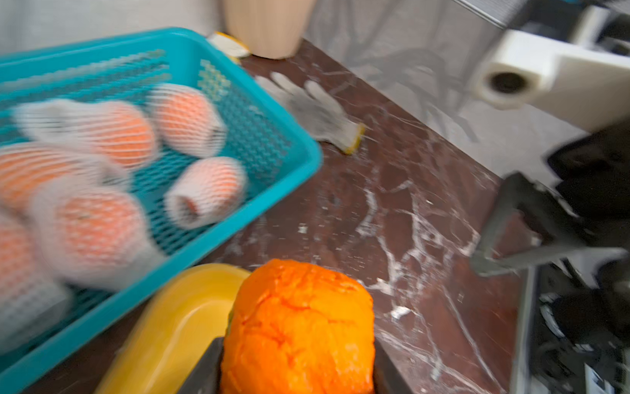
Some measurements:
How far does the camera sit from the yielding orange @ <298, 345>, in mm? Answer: Its depth is about 67mm.
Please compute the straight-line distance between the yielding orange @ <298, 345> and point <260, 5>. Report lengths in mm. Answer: It comes to 529mm.
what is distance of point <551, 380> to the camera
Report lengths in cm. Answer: Roughly 33.5cm.
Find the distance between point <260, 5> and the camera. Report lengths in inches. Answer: It's roughly 17.8in from the lens.
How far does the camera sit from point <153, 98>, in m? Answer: The camera is 0.307m from point <153, 98>.
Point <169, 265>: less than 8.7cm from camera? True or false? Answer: false
